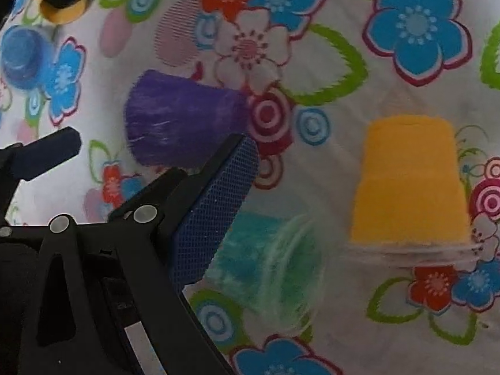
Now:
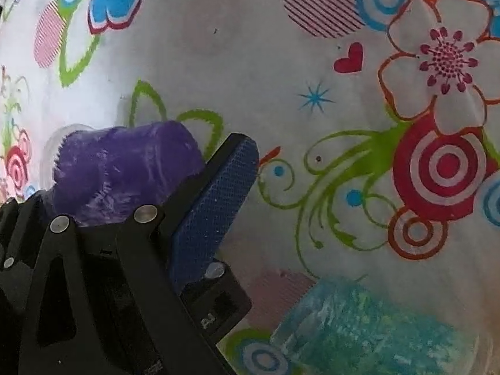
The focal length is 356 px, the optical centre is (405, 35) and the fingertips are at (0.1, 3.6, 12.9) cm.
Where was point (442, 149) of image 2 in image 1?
[260, 105]
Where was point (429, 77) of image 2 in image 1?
[240, 63]
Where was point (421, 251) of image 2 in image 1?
[271, 181]
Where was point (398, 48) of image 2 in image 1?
[220, 54]
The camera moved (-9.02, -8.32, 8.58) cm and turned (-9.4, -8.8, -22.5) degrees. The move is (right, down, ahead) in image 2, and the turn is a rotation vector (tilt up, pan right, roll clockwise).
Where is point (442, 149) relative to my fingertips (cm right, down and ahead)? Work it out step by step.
Same point in image 1: (260, 105)
Lens distortion: large, but it has little effect on this depth
Corrected for the turn = (260, 105) rotated by (9.4, 8.8, 22.5) degrees = (316, -2)
Disparity in y = -2 - 149 = -151 px
Pixels from centre = -2 - 35 = -37 px
Depth = (focal length * move down - pixels from centre * move ahead) / disparity = (356 * (-8.32) - (-37) * 8.58) / (-151) = (-2961.92 - (-317.46)) / (-151) = -2644.46 / (-151) = 17.5 cm
Right of the camera: about 1.9 cm
Down from the camera: about 5.8 cm
Offset = (right, down, depth) - fingertips = (1.9, 5.8, 17.5) - (0.1, 3.6, 12.9) = (1.8, 2.2, 4.6) cm
Would the fingertips close on that exact spot? no
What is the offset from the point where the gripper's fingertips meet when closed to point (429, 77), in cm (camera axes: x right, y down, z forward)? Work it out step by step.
Same point in image 1: (240, 63)
Lens distortion: large, but it has little effect on this depth
Corrected for the turn = (240, 63) rotated by (9.4, 8.8, 22.5) degrees = (312, -46)
Disparity in y = -46 - 77 = -123 px
Pixels from centre = -46 - 35 = -81 px
Depth = (focal length * move down - pixels from centre * move ahead) / disparity = (356 * (-8.32) - (-81) * 8.58) / (-123) = (-2961.92 - (-694.98)) / (-123) = -2266.94 / (-123) = 18.4 cm
Right of the camera = (x - centre x) * depth / focal length = (429 - 405) * 18.4 / 356 = 1.2 cm
Down from the camera = (y - centre y) * depth / focal length = (77 - 35) * 18.4 / 356 = 2.2 cm
Offset = (right, down, depth) - fingertips = (1.2, 2.2, 18.4) - (0.1, 3.6, 12.9) = (1.1, -1.4, 5.5) cm
Would the fingertips close on that exact spot? no
